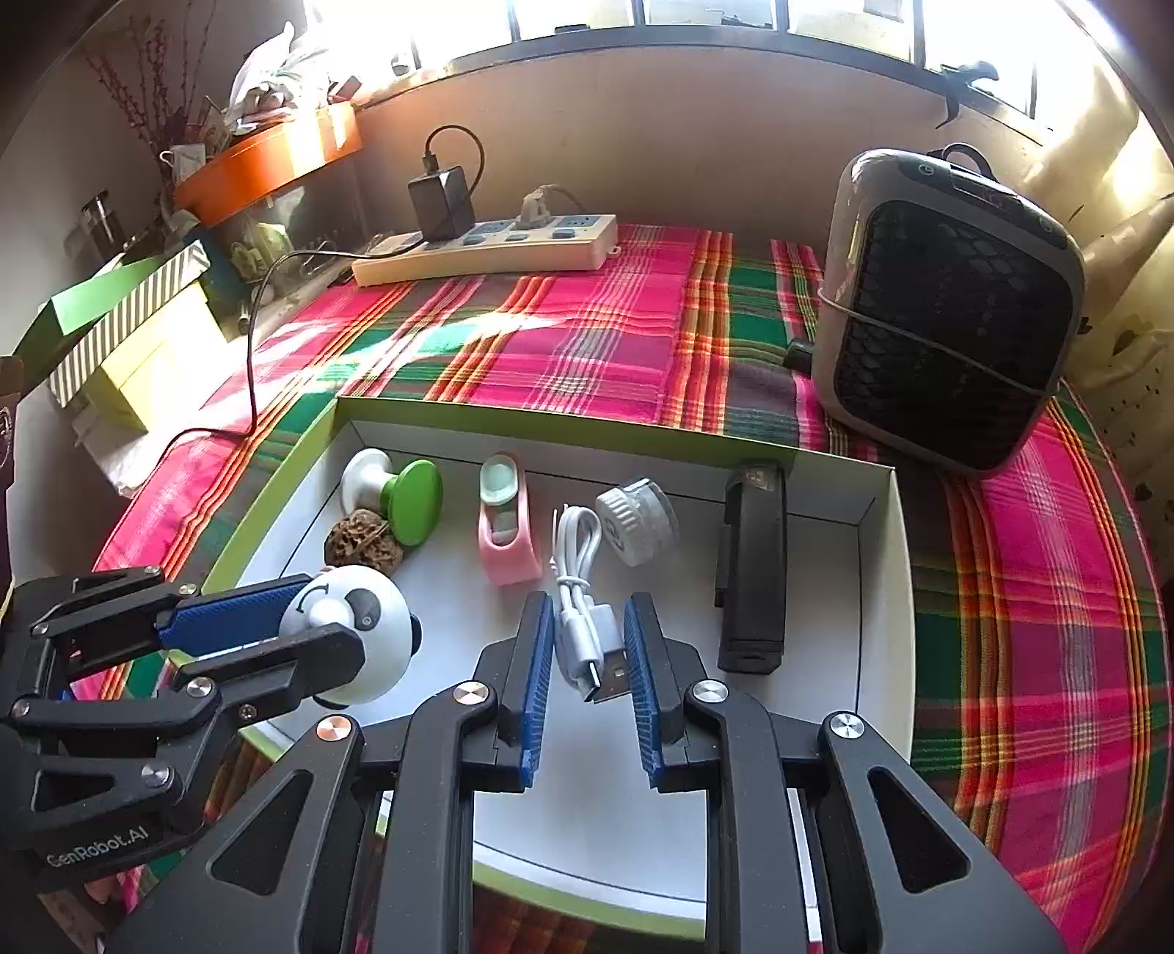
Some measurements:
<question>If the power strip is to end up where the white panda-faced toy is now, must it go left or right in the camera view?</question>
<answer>left</answer>
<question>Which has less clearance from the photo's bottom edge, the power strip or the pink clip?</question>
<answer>the pink clip</answer>
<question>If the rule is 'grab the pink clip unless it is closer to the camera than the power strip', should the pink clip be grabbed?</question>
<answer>no</answer>
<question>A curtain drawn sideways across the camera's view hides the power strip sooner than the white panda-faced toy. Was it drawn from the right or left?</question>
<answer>right</answer>
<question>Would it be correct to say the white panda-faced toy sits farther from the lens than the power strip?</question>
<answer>no</answer>
